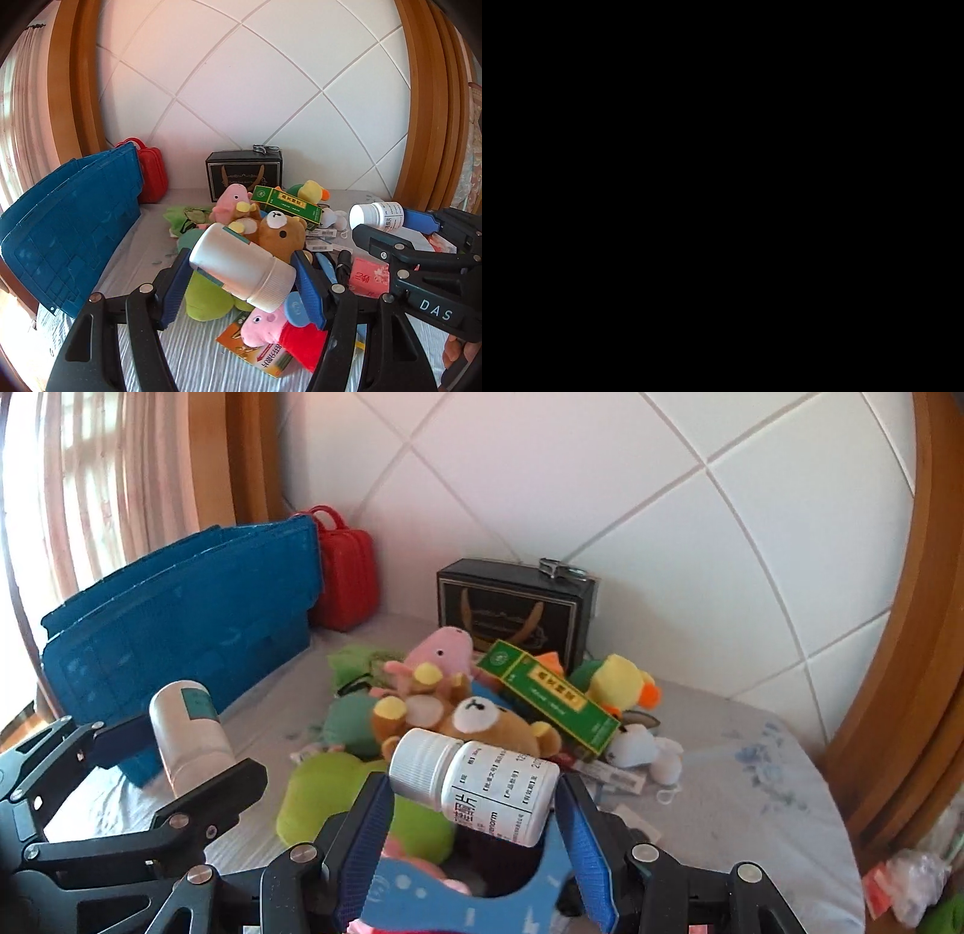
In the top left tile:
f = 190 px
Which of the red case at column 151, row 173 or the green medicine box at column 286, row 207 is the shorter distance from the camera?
the green medicine box
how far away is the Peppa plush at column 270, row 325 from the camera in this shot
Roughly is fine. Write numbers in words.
two hundred fifty millimetres
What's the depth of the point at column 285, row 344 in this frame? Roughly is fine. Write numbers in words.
two hundred twenty millimetres
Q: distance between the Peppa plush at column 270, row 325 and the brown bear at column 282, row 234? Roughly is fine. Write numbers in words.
one hundred seventy millimetres
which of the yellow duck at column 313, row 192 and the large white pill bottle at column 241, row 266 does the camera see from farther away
the yellow duck
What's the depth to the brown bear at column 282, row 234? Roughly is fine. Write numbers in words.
three hundred forty-five millimetres
